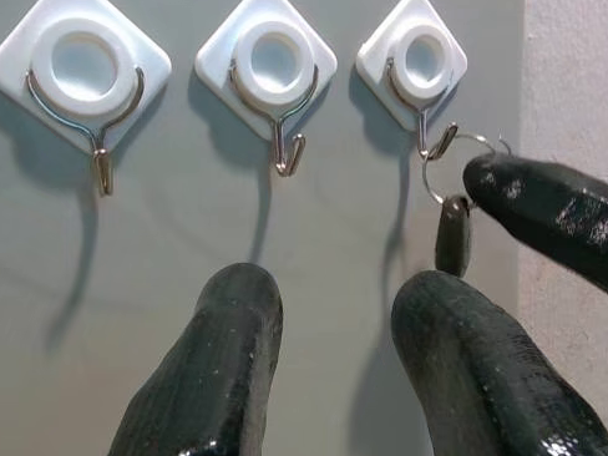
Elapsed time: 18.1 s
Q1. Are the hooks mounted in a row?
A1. Yes, in a row.

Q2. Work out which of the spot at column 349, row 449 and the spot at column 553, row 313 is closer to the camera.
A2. the spot at column 349, row 449

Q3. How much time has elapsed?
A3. 18.1 s

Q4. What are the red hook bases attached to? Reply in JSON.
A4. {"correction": "The hook bases are white, not red", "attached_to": "a flat grey surface"}

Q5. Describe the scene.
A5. Metal hooks on white diamond-shaped bases are fixed to a flat grey surface, next to a rough pale wall on the right. A metal ring with a small dark item is at the rightmost hook. Dark, shiny gripper fingers reach in from the bottom and right.

